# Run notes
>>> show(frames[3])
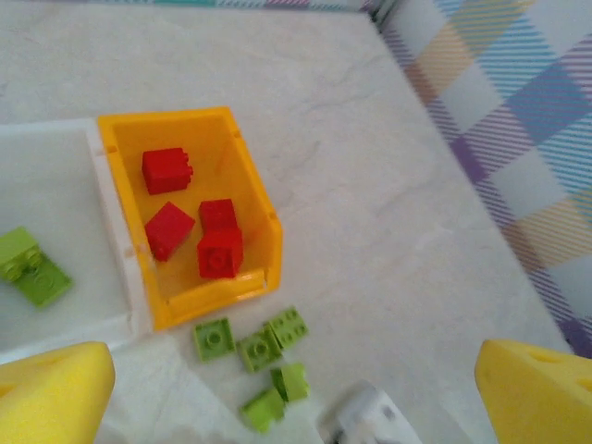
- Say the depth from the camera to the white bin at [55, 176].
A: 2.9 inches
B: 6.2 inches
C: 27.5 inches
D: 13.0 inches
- D
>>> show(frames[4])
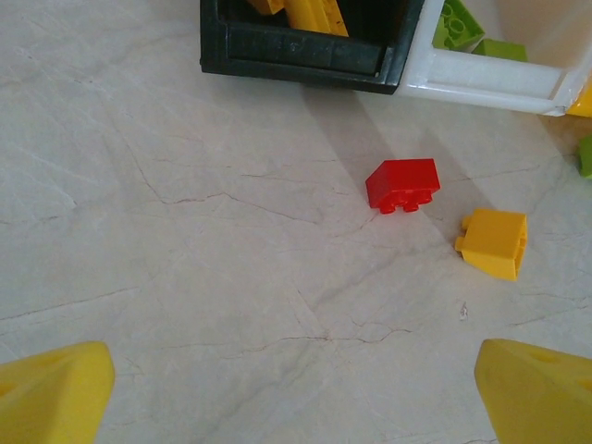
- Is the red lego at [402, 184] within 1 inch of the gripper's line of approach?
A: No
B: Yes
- A
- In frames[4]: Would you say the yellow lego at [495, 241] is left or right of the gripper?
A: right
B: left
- A
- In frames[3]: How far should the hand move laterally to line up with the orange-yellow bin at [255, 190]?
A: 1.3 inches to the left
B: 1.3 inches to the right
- A
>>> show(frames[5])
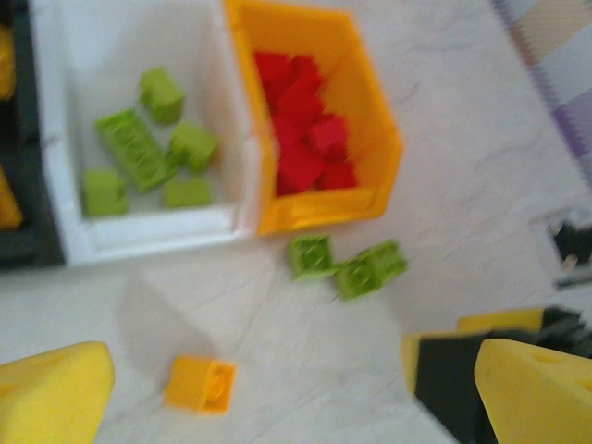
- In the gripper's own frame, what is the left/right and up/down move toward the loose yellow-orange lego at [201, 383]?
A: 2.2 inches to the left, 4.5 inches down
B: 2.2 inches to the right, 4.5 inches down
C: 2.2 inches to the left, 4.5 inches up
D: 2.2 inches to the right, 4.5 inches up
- A
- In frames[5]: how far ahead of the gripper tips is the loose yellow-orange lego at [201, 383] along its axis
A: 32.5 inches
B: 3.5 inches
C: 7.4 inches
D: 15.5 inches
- B
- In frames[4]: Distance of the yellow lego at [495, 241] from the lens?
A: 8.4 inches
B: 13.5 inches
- A
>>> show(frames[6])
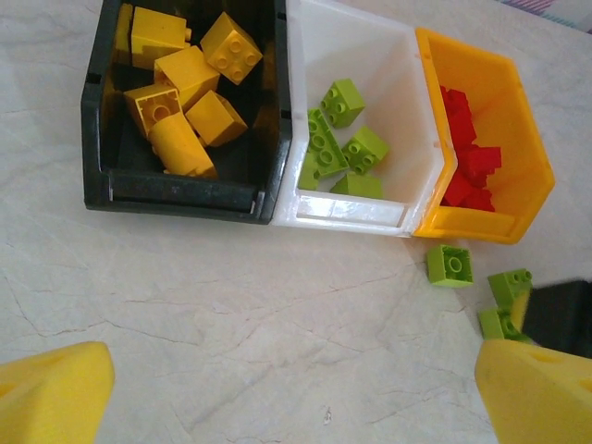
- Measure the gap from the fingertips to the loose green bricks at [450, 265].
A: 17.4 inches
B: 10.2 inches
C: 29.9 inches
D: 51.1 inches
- B
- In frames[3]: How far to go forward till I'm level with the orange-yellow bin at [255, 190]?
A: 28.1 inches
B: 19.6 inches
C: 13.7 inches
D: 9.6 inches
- D
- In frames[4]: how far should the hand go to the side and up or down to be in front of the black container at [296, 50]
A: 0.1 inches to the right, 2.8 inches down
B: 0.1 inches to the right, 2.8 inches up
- B
